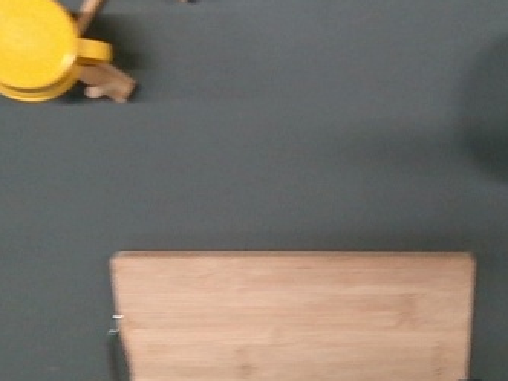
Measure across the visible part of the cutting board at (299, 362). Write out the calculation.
True size ≈ 32.8 cm
Opposite edges: (127, 362), (467, 362)
Size in pixels = 467 - 127 = 340 px
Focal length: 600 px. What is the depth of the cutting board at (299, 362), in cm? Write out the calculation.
Distance from the camera = focal length × true size / size in pixels = 600 × 32.8 / 340 = 57.9 cm
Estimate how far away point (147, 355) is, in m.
0.57
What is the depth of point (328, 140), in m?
0.52
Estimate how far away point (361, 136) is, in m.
0.51
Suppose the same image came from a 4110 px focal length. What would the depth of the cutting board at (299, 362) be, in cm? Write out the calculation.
Distance from the camera = focal length × true size / size in pixels = 4110 × 32.8 / 340 = 396.5 cm
